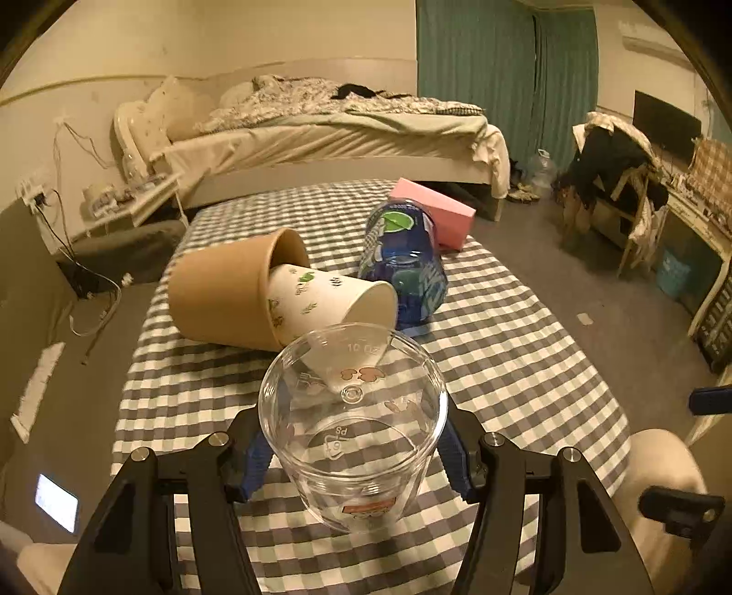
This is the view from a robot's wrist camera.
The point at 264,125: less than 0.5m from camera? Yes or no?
No

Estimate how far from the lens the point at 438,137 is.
About 1.21m

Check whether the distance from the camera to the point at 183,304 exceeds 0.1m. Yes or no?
Yes

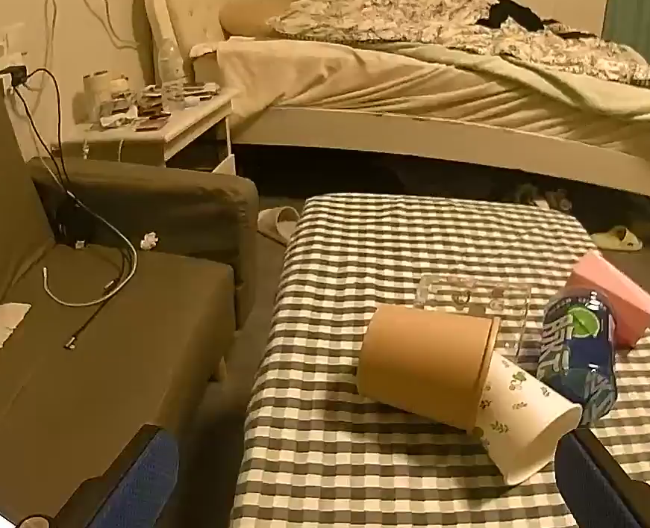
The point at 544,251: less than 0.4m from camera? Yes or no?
No

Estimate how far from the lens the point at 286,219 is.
About 1.60m

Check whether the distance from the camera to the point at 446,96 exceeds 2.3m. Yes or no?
No

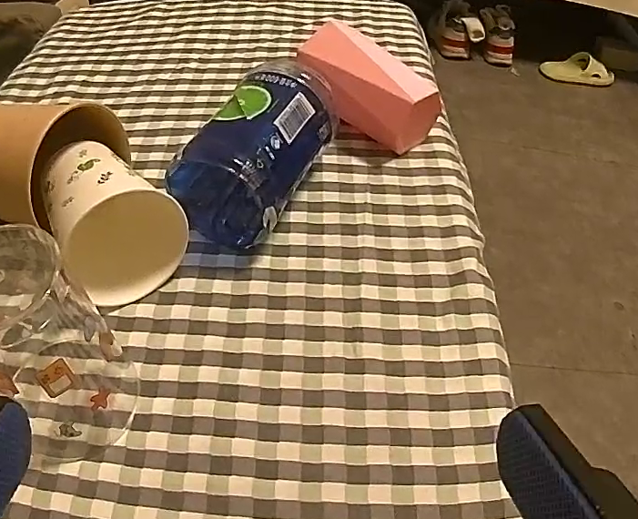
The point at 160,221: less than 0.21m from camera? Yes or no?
No

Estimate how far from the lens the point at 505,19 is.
About 1.47m

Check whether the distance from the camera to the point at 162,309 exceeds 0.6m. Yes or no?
No

